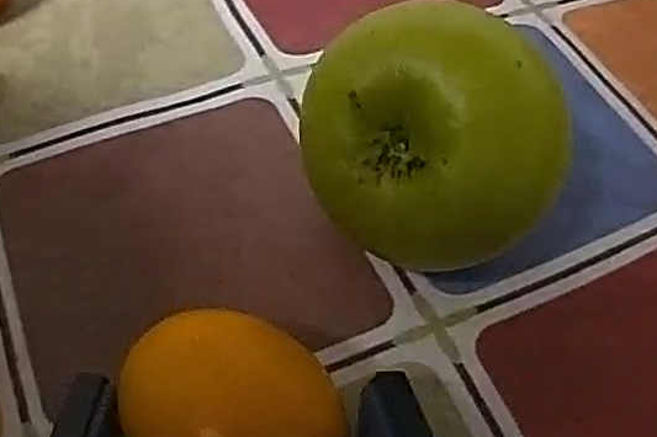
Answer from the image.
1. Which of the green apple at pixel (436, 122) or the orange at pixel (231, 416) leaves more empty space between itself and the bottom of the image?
the green apple
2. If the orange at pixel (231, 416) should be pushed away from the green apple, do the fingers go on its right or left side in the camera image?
right
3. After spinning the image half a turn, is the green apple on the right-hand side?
no
